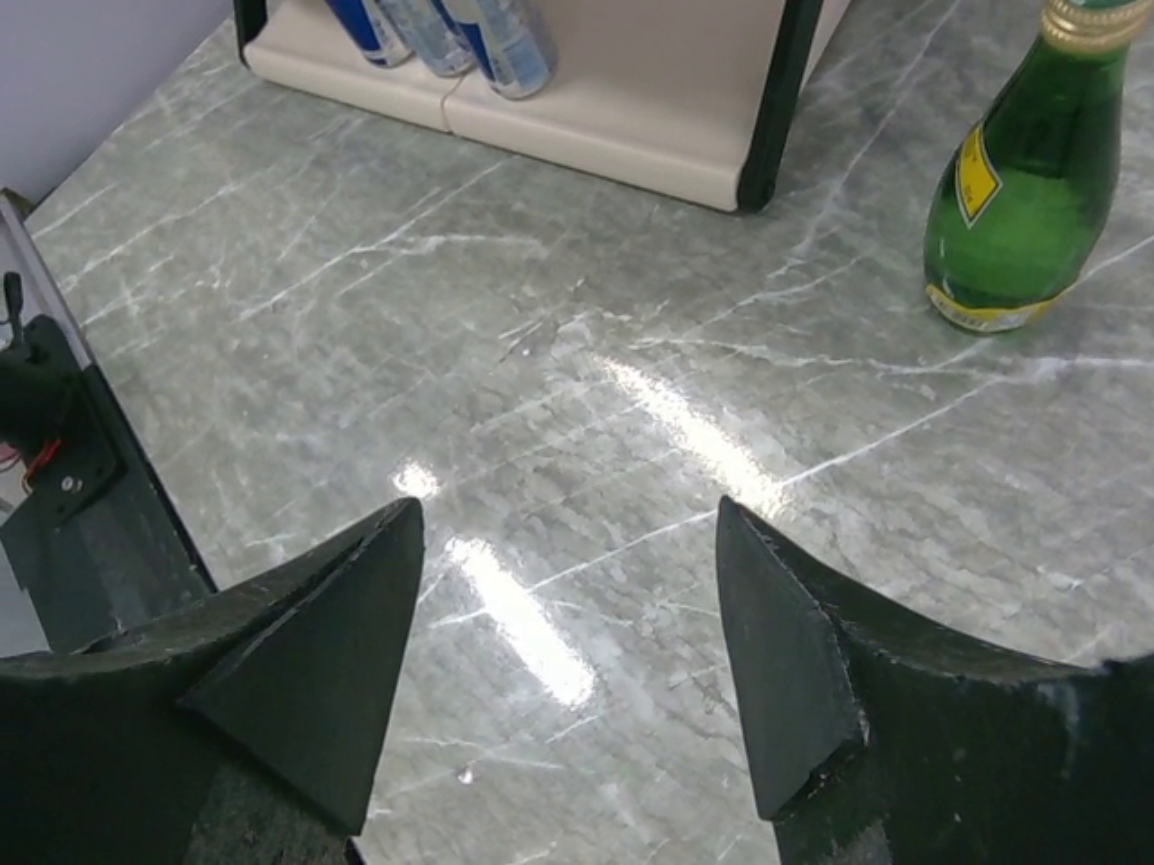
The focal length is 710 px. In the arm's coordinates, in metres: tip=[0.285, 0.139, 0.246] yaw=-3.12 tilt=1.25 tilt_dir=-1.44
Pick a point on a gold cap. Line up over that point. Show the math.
Gold cap: pixel (1100, 36)
Going straight down, the gripper lands at: (727, 619)
Gap right in the image ≈ 0.146 m
Gap up in the image ≈ 0.148 m
Image right, in the arm's axes = (cos(yaw), sin(yaw)) = (cos(-3.12), sin(-3.12)) = (-1.000, -0.022)
Image up, in the arm's axes = (-sin(yaw), cos(yaw)) = (0.022, -1.000)
Move = gap right × image right + gap up × image up = 0.146 × (-1.000, -0.022) + 0.148 × (0.022, -1.000) = (-0.143, -0.151) m
Goal = tip + move = (0.285, 0.139) + (-0.143, -0.151) = (0.142, -0.012) m
Distance to move = √((-0.143)² + (-0.151)²) = 0.208 m
Lined up before the move (within 0.02 m)? 0.208 ≥ 0.02, so no
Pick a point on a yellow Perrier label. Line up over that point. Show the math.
Yellow Perrier label: pixel (976, 181)
Going straight down, the gripper lands at: (727, 619)
Gap right in the image ≈ 0.123 m
Gap up in the image ≈ 0.153 m
Image right, in the arm's axes = (cos(yaw), sin(yaw)) = (cos(-3.12), sin(-3.12)) = (-1.000, -0.022)
Image up, in the arm's axes = (-sin(yaw), cos(yaw)) = (0.022, -1.000)
Move = gap right × image right + gap up × image up = 0.123 × (-1.000, -0.022) + 0.153 × (0.022, -1.000) = (-0.120, -0.156) m
Goal = tip + move = (0.285, 0.139) + (-0.120, -0.156) = (0.165, -0.017) m
Distance to move = √((-0.120)² + (-0.156)²) = 0.197 m
Lined up before the move (within 0.02 m)? 0.197 ≥ 0.02, so no
